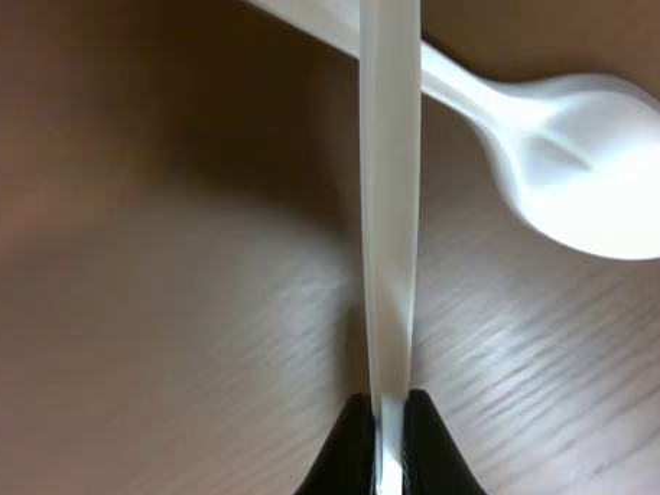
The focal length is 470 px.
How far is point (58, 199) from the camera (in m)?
0.12
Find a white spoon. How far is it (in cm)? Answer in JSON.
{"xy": [592, 152], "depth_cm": 11.6}
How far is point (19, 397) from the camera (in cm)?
14.2
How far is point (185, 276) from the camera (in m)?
0.13
